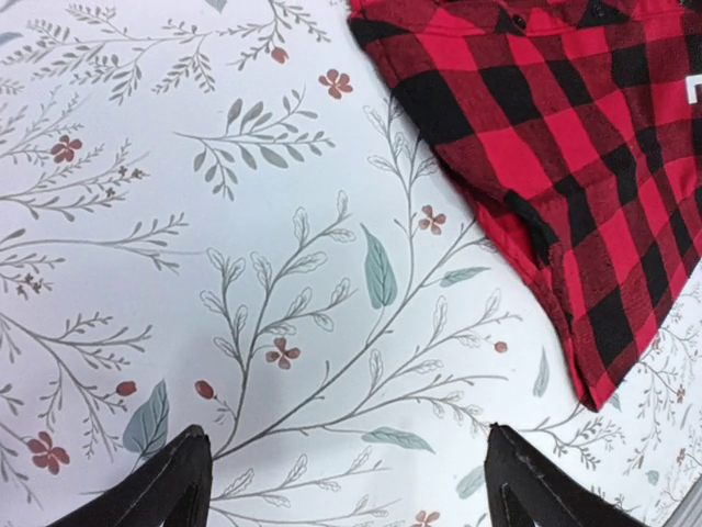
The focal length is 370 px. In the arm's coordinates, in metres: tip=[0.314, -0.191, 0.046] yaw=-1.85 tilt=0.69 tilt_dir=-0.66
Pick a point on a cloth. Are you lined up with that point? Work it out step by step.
Cloth: pixel (552, 107)
Spot straight below the gripper: (315, 414)
Offset right in the picture: about 0.148 m
Offset up in the picture: about 0.166 m
Picture right, in the arm's axes = (cos(yaw), sin(yaw)) = (cos(-1.85), sin(-1.85)) = (-0.276, -0.961)
Picture up, in the arm's axes = (-sin(yaw), cos(yaw)) = (0.961, -0.276)
Move = offset right * picture right + offset up * picture up = 0.148 * (-0.276, -0.961) + 0.166 * (0.961, -0.276) = (0.119, -0.188) m
Target = tip + move = (0.314, -0.191) + (0.119, -0.188) = (0.433, -0.379) m
Length of the move = sqrt(0.119^2 + (-0.188)^2) = 0.222 m
Lined up (within 0.02 m)? 0.222 >= 0.02, so no
